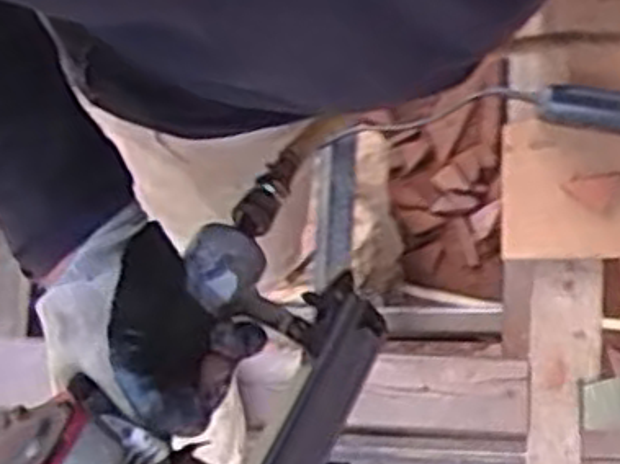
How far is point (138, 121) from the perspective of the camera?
0.65 metres

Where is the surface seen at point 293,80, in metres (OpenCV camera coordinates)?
(-0.007, -0.073, 0.504)

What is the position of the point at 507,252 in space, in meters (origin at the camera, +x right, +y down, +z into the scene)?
(0.257, 0.027, 1.297)

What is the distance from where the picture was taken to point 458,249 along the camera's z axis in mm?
2005

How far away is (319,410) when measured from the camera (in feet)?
1.91

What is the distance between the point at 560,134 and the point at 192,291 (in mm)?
876

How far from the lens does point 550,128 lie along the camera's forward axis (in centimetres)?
129.9

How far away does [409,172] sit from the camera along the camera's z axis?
80.22 inches

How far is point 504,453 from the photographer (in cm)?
183.5

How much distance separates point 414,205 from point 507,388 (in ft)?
2.63

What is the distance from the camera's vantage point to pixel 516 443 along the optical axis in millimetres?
1843

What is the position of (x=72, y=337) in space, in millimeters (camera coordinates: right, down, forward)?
(-110, 50, 482)

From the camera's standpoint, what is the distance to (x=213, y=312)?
53.6 cm

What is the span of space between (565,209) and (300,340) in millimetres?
785

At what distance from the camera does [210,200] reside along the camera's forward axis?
71.8 cm

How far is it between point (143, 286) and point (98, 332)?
38 millimetres
